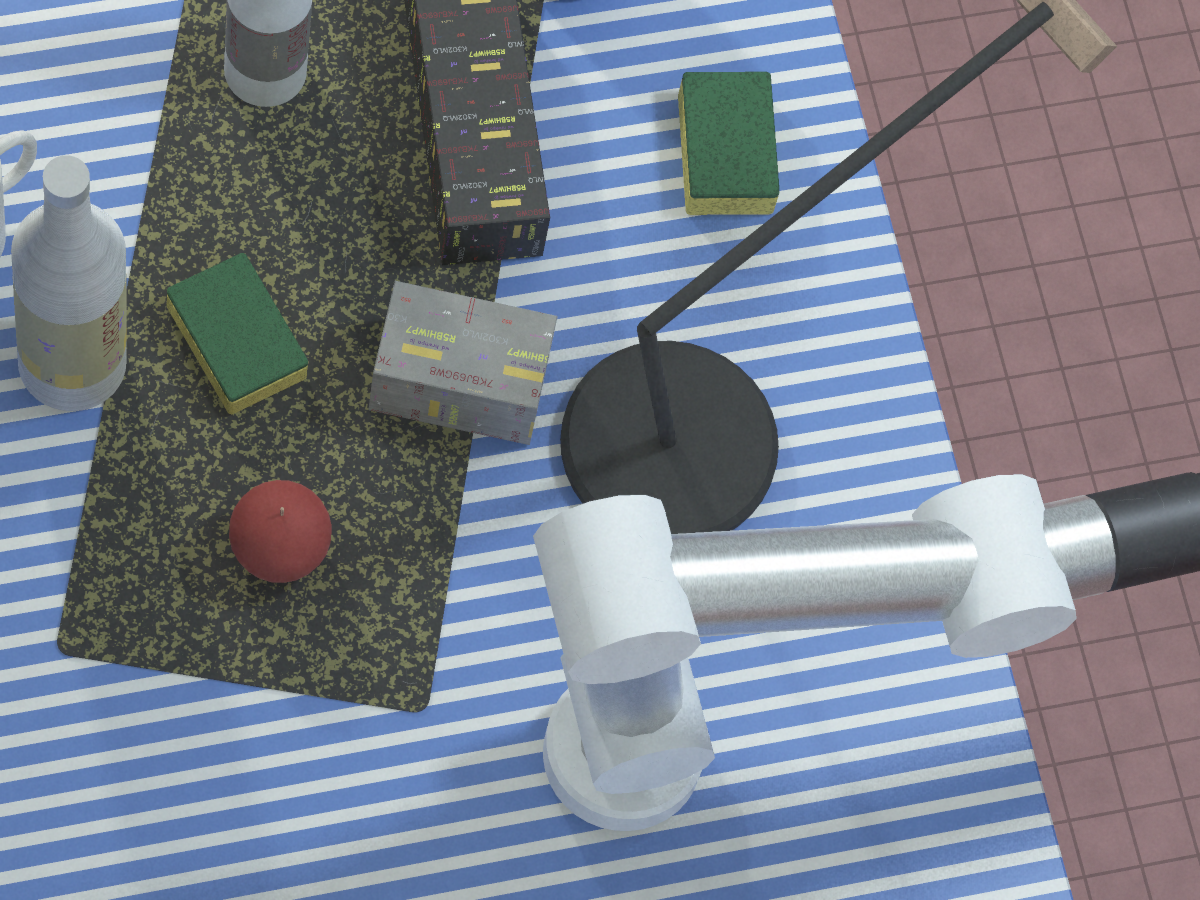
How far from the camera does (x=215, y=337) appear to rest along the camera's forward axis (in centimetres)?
314.6

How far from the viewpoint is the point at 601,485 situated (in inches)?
123.86

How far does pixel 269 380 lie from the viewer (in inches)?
123.52

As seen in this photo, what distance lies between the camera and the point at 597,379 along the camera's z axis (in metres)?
3.176

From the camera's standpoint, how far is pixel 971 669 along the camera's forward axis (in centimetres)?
314.0

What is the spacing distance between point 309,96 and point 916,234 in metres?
0.994

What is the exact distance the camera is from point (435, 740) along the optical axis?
10.112 ft

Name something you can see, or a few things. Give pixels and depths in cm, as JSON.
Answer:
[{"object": "sponge", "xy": [728, 143], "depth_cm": 323.8}, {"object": "box", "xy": [461, 362], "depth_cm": 311.5}]

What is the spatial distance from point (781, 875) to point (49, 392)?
60.8 cm

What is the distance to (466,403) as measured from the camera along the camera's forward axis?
312.3 cm

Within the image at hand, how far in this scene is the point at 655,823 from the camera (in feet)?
10.058

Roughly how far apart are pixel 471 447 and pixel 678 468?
5.79 inches

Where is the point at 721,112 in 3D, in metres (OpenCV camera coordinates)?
(0.088, -0.244, 3.246)

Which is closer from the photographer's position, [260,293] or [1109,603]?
[260,293]

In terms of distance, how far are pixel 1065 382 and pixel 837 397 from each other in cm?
89.9

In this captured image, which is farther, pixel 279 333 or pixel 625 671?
pixel 279 333

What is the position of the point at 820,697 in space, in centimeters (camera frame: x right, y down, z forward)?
(15.3, 17.2, 312.1)

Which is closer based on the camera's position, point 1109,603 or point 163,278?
point 163,278
